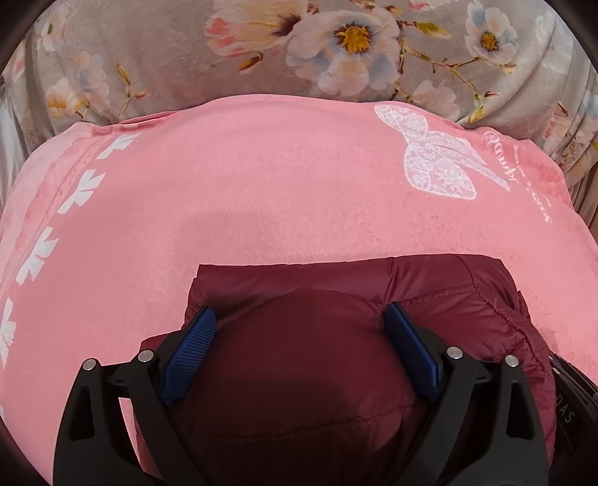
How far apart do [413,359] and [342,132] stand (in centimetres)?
30.2

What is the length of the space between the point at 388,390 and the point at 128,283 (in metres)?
0.21

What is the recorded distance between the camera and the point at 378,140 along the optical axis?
29.8 cm

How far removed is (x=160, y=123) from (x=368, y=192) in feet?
1.46

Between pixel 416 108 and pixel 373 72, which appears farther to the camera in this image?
pixel 416 108

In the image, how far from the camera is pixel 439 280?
134mm

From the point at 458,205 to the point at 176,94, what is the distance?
538mm

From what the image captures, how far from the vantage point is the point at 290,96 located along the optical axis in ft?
1.28

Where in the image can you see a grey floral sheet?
(336, 41)

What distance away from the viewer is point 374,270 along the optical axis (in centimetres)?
13.9

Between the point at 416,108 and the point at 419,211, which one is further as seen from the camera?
the point at 416,108

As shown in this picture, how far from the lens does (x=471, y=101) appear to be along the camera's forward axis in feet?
1.09

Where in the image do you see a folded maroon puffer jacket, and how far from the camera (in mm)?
[336, 284], 134 mm

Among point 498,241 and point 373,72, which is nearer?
point 498,241

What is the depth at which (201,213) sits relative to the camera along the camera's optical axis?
21.8 cm

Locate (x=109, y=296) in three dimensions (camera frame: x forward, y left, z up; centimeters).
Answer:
(15.3, 17.3, -4.9)

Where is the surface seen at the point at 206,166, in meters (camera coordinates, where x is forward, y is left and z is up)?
(0.268, 0.119, 0.098)

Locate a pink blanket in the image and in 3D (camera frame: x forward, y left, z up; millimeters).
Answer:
[262, 180], at (246, 41, 69)

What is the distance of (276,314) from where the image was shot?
12.4cm

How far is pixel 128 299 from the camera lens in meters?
0.15
